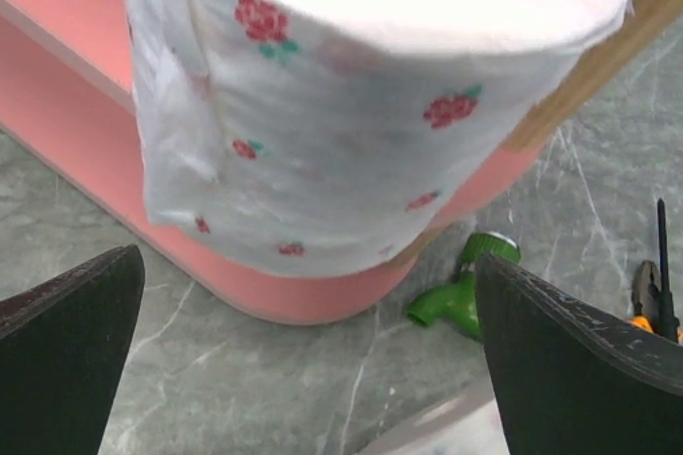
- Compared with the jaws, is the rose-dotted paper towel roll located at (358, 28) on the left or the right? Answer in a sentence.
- Relative to the gripper, the rose-dotted paper towel roll located at (358, 28) is on the right.
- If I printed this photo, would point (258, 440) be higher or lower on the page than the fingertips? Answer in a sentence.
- In the photo, point (258, 440) appears lower than the fingertips.
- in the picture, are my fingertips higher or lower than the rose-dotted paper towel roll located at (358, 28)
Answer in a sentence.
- In the picture, the fingertips appear lower than the rose-dotted paper towel roll located at (358, 28).
